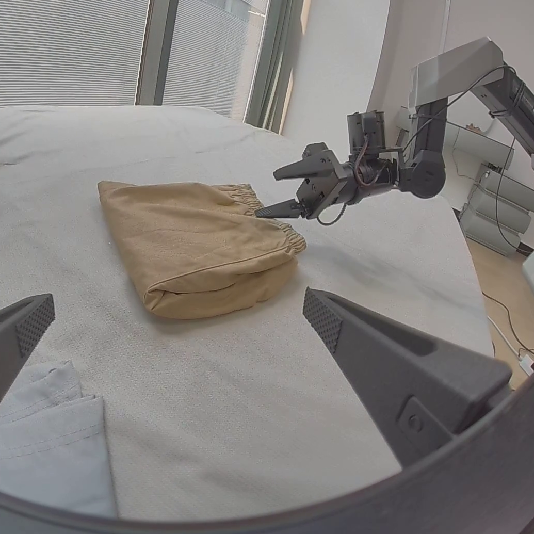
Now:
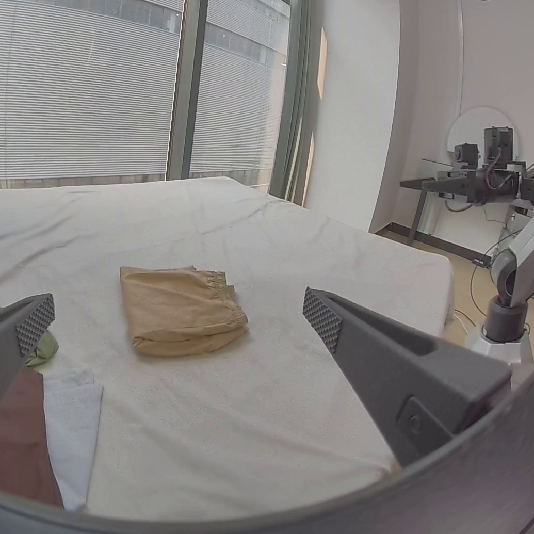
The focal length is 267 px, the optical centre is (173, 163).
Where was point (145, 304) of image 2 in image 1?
[152, 232]
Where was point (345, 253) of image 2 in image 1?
hidden
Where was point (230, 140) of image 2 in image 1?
[207, 68]
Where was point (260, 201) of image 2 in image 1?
[246, 129]
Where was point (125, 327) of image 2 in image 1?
[121, 274]
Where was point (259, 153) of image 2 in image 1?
[236, 87]
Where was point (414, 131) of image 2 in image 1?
[394, 80]
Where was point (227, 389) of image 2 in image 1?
[310, 358]
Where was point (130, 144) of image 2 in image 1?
[96, 62]
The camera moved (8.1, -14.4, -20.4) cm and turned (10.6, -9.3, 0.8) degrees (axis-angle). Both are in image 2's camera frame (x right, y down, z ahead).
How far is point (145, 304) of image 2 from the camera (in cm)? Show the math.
Match in image 1: (152, 232)
Lens distortion: too large to triangulate
Depth ~ 49.0 cm
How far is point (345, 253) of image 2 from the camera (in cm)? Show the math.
Match in image 1: hidden, so can't triangulate
Depth ~ 84.1 cm
